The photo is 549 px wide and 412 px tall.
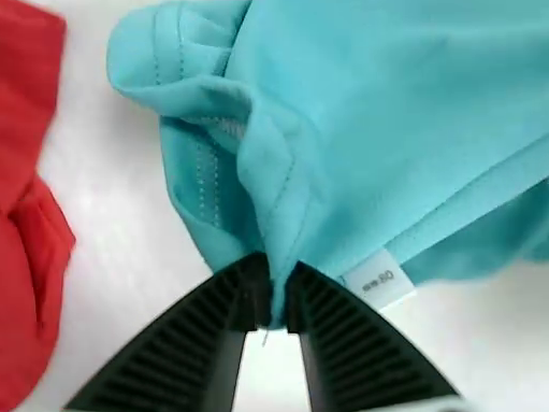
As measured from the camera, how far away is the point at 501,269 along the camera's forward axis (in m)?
0.224

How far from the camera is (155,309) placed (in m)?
0.248

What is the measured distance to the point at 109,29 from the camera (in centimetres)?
19.9

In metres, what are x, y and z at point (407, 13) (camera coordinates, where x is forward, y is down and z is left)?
(0.180, -0.072, -0.050)

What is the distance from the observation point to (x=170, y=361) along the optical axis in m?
0.093

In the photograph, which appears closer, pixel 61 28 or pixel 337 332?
pixel 337 332

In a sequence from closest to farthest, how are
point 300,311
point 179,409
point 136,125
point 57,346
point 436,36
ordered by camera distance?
point 179,409 < point 300,311 < point 436,36 < point 136,125 < point 57,346

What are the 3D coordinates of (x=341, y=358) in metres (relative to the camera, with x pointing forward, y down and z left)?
(0.092, 0.029, -0.013)

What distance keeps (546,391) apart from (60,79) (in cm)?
28.2

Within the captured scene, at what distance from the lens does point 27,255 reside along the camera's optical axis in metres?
0.219

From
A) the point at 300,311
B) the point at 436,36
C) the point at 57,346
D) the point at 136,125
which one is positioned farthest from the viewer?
the point at 57,346

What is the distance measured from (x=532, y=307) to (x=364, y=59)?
0.495 ft

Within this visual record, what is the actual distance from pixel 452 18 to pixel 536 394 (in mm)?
201

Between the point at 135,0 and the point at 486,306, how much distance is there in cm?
21.0

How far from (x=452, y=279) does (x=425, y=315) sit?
25 millimetres

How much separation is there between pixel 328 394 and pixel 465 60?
14.2 centimetres

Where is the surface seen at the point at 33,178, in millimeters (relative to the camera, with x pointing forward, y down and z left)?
(217, -12, 104)

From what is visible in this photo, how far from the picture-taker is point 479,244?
8.44 inches

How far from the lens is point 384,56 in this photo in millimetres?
181

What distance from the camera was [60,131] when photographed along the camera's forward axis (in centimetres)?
21.5

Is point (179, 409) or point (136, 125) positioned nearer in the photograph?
point (179, 409)

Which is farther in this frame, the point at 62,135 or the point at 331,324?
the point at 62,135

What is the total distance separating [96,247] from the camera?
0.776ft
